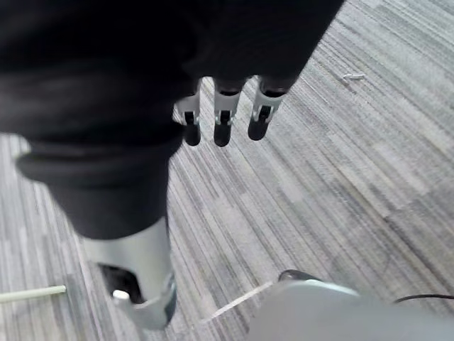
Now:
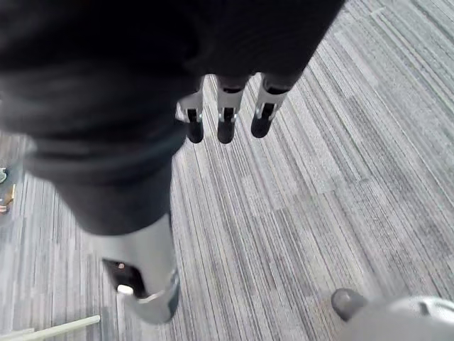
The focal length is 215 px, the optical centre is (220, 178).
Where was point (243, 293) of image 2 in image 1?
[198, 210]
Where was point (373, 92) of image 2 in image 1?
hidden
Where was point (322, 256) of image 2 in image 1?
[251, 161]
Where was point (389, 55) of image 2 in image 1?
hidden
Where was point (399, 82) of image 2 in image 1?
hidden
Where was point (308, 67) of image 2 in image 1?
hidden
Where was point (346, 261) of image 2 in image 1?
[268, 159]
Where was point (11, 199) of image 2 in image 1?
out of view
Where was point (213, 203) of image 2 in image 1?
hidden
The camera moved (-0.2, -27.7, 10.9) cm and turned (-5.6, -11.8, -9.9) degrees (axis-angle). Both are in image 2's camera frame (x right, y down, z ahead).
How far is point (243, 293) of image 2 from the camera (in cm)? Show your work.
Match in image 1: (198, 210)
Lens distortion: small
With the camera's turn undone = (198, 210) rotated by (5.6, 11.8, 9.9) degrees = (239, 188)
Shift in y = 188 − 293 = -105 px
Pixels from centre = 188 − 178 = 10 px
Depth = (focal length × move down − pixels from centre × move ahead) / shift = (215 × (-27.7) − 10 × 10.9) / (-105) = (-5955.5 − 109) / (-105) = -6064.5 / (-105) = 57.8 cm
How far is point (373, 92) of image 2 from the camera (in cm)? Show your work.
Match in image 1: hidden, so can't triangulate
Depth by eye ≈ 59.2 cm
